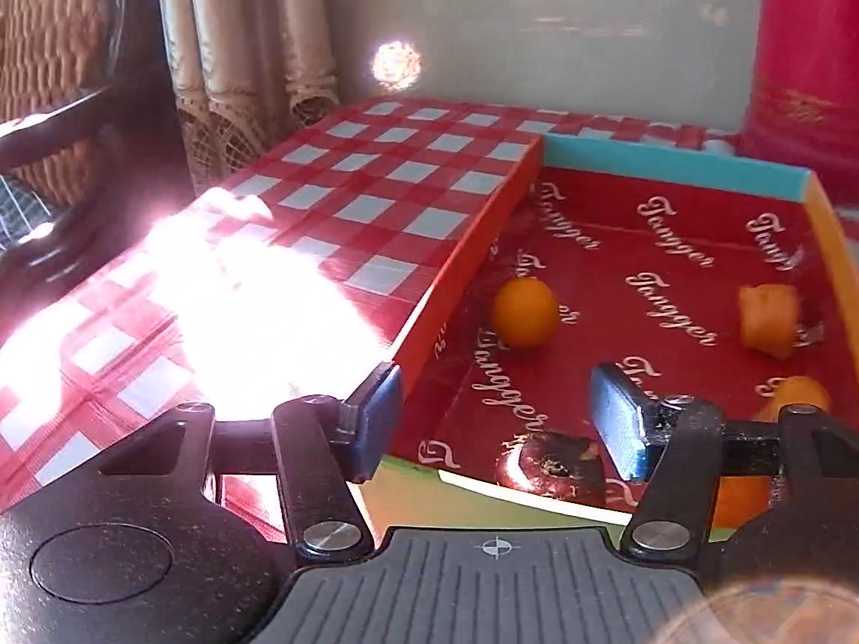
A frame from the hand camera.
I'm about to grab the orange at (525, 315). How wide is it in centimetres? Answer in a sentence. The span of the orange at (525, 315) from edge to edge is 2.9cm.
Work out how far the orange at (525, 315) is from the camera's viewpoint. In centimetres, please. Answer in a sentence. The distance between the lens and the orange at (525, 315) is 23.6cm.
